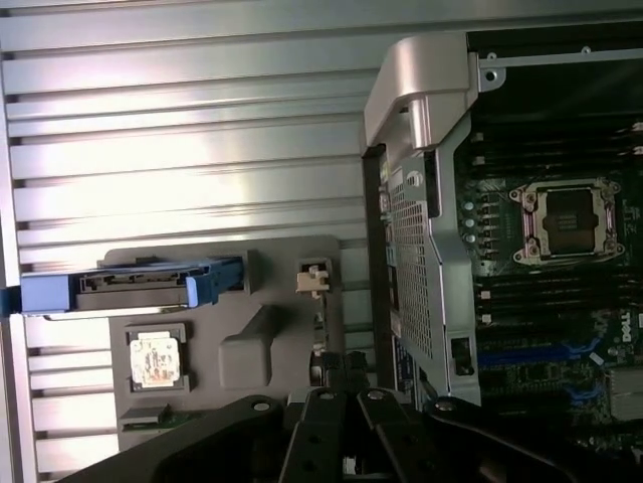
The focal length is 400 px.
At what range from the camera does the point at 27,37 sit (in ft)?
1.202

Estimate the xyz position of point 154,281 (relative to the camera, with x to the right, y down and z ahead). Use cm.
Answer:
(-9.2, 1.9, 21.9)

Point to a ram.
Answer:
(177, 420)

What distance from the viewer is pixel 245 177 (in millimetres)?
369

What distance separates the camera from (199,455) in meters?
0.083

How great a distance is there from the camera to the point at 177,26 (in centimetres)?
36.6

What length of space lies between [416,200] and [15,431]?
0.425m

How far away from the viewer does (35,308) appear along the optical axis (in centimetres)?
21.2

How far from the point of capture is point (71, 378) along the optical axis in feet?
1.219

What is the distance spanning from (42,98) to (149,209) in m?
0.146

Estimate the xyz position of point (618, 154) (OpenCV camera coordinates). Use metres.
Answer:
(0.267, -0.082, 0.351)

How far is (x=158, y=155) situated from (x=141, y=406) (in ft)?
0.763

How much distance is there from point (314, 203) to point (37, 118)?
0.273 meters

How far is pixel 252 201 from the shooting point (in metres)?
0.369

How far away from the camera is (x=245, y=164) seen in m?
0.369
